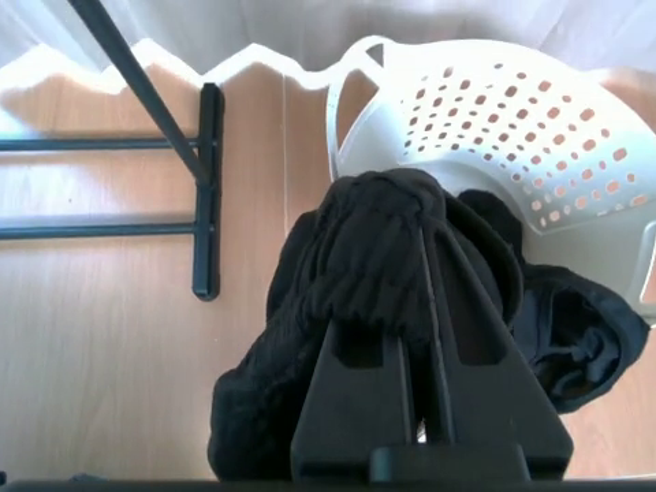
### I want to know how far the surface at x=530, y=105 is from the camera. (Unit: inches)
about 24.5 in

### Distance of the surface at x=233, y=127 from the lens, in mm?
about 869 mm

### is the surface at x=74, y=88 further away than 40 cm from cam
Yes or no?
yes

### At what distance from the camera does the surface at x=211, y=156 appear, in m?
about 0.815 m

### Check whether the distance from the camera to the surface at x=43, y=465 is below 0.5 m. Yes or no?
no

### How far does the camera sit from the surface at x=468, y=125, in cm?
about 69.9 cm

